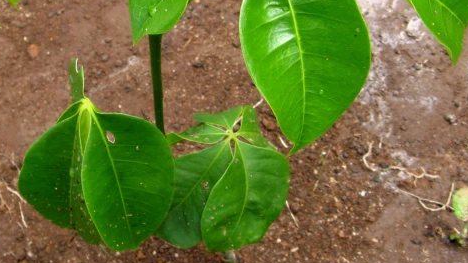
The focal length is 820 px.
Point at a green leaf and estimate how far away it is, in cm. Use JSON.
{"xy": [304, 40], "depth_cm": 42.3}
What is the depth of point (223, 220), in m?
0.550
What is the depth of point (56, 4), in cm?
82.8
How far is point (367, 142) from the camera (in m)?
0.731
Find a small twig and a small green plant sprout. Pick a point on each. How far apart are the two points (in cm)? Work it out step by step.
Small twig: at (431, 201), depth ~ 69.8 cm
Small green plant sprout: at (274, 38), depth ~ 42.4 cm
Offset in the image plane ~ 21.1 cm
Depth offset = 69.8 - 42.4 = 27.4 cm
Distance = sqrt(offset in the image plane**2 + depth offset**2) = sqrt(21.1**2 + 27.4**2) = 34.6 cm
